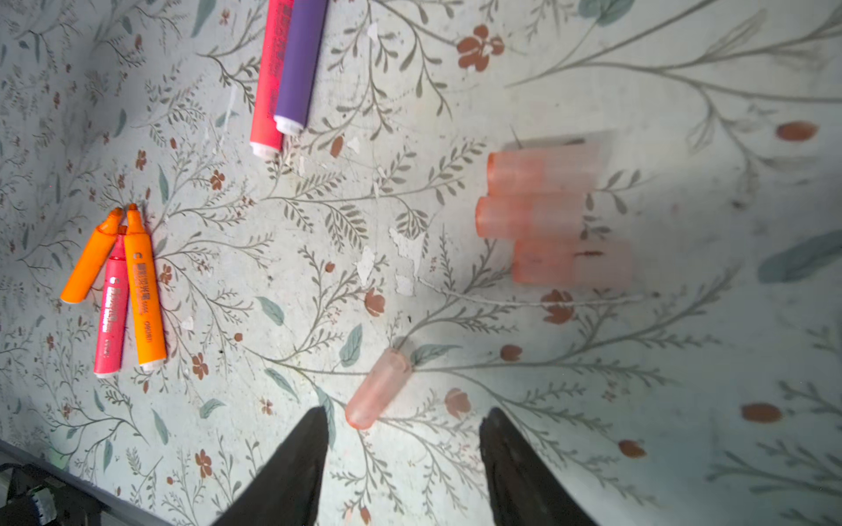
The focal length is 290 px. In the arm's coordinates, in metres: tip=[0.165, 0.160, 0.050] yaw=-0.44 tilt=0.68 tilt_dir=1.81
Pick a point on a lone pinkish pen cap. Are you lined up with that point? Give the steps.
Lone pinkish pen cap: pixel (378, 393)
Spot straight below the gripper: (444, 381)
Gap right in the image: about -0.028 m
Gap up in the image: about -0.006 m
Image right, in the arm's axes = (cos(yaw), sin(yaw)) = (cos(-0.44), sin(-0.44)) = (0.905, -0.426)
Image up, in the arm's axes = (-sin(yaw), cos(yaw)) = (0.426, 0.905)
Move = gap right * image right + gap up * image up = -0.028 * (0.905, -0.426) + (-0.006) * (0.426, 0.905) = (-0.028, 0.006) m
New position = tip + move = (0.165, 0.160) + (-0.028, 0.006) = (0.137, 0.166) m
Length of the move = sqrt((-0.028)^2 + 0.006^2) = 0.029 m
Lined up (within 0.02 m)? 0.029 >= 0.02, so no
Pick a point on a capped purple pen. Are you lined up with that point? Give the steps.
Capped purple pen: pixel (301, 64)
Spot straight below the gripper: (444, 381)
Gap right in the image: about -0.071 m
Gap up in the image: about 0.147 m
Image right, in the arm's axes = (cos(yaw), sin(yaw)) = (cos(-0.44), sin(-0.44)) = (0.905, -0.426)
Image up, in the arm's axes = (-sin(yaw), cos(yaw)) = (0.426, 0.905)
Move = gap right * image right + gap up * image up = -0.071 * (0.905, -0.426) + 0.147 * (0.426, 0.905) = (-0.002, 0.163) m
New position = tip + move = (0.165, 0.160) + (-0.002, 0.163) = (0.163, 0.323) m
Length of the move = sqrt((-0.002)^2 + 0.163^2) = 0.163 m
Lined up (within 0.02 m)? 0.163 >= 0.02, so no
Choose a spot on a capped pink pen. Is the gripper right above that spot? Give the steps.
Capped pink pen: pixel (269, 77)
Spot straight below the gripper: (444, 381)
Gap right in the image: about -0.091 m
Gap up in the image: about 0.145 m
Image right, in the arm's axes = (cos(yaw), sin(yaw)) = (cos(-0.44), sin(-0.44)) = (0.905, -0.426)
Image up, in the arm's axes = (-sin(yaw), cos(yaw)) = (0.426, 0.905)
Move = gap right * image right + gap up * image up = -0.091 * (0.905, -0.426) + 0.145 * (0.426, 0.905) = (-0.021, 0.170) m
New position = tip + move = (0.165, 0.160) + (-0.021, 0.170) = (0.144, 0.330) m
Length of the move = sqrt((-0.021)^2 + 0.170^2) = 0.171 m
Lined up (within 0.02 m)? 0.171 >= 0.02, so no
